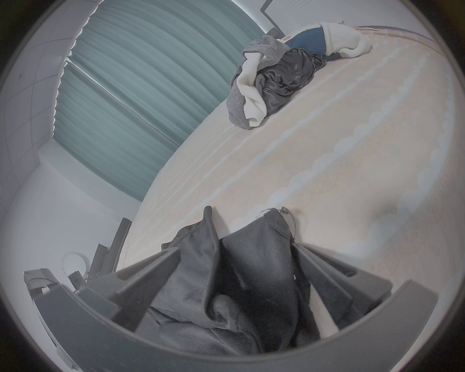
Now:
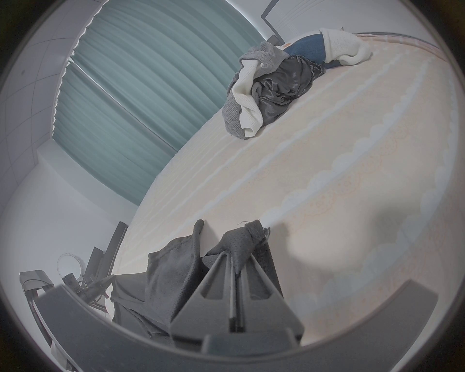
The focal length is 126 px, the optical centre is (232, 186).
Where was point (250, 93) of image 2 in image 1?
[253, 84]
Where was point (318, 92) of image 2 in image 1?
[319, 84]
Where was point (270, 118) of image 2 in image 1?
[274, 108]
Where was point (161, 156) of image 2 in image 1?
[163, 151]
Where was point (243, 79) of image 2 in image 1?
[247, 71]
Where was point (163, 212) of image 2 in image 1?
[169, 203]
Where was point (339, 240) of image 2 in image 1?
[344, 213]
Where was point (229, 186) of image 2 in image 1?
[236, 172]
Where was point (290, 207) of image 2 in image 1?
[296, 187]
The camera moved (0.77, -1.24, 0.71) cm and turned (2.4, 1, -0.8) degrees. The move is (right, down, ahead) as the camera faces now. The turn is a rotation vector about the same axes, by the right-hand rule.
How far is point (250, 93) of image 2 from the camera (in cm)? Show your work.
Same point in image 1: (253, 84)
Lens distortion: too large to triangulate
Depth ≈ 21.2 cm
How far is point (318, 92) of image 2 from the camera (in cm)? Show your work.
Same point in image 1: (319, 84)
Lens distortion: too large to triangulate
Depth ≈ 17.5 cm
